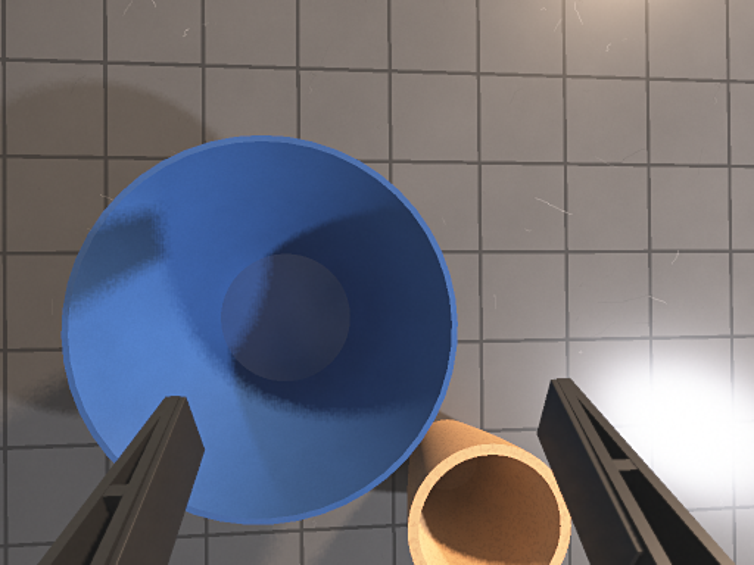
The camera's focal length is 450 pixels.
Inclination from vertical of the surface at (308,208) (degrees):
31
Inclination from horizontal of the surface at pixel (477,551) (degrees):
81
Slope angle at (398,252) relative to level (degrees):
59
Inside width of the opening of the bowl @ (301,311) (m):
0.130
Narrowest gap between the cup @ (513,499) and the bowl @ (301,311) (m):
0.008
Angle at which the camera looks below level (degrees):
85
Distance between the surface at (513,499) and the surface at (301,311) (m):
0.124
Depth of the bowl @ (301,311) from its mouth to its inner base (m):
0.058
